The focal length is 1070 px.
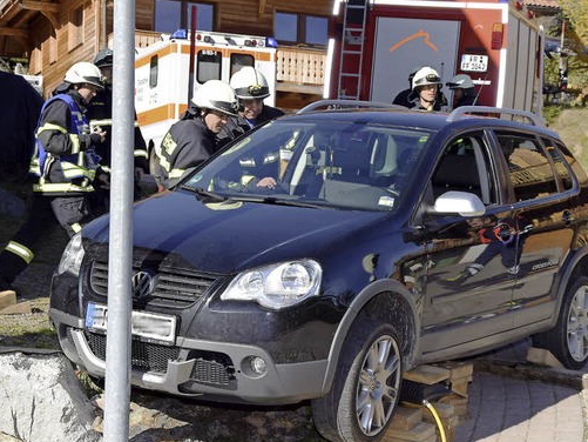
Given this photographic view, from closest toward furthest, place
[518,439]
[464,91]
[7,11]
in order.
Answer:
1. [518,439]
2. [464,91]
3. [7,11]

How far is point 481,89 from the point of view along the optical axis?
13271 millimetres

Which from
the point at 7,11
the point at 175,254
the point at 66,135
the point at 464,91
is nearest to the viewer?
the point at 175,254

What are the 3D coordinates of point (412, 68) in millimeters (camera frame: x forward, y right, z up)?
(13311, 1473, 1888)

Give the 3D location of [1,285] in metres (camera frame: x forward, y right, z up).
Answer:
(8.24, -2.25, -0.49)

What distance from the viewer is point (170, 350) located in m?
4.84

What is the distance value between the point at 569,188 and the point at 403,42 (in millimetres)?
6404

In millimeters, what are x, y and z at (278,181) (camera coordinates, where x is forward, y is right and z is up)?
(5985, -85, 220)

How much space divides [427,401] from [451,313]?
0.49 metres

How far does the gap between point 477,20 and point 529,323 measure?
7.29 metres

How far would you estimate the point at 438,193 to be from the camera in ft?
19.9

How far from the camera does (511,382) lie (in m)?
7.11

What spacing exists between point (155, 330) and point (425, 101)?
19.2 ft

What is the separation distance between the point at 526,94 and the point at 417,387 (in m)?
9.67

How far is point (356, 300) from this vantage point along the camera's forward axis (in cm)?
496

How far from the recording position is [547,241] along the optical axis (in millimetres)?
6845

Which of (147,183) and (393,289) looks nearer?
(393,289)

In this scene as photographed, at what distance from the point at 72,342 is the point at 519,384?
10.4ft

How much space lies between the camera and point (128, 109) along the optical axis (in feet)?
13.6

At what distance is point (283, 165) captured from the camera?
6.14 m

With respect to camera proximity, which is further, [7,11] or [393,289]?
[7,11]

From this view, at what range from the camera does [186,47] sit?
1882cm

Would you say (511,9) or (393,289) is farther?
(511,9)
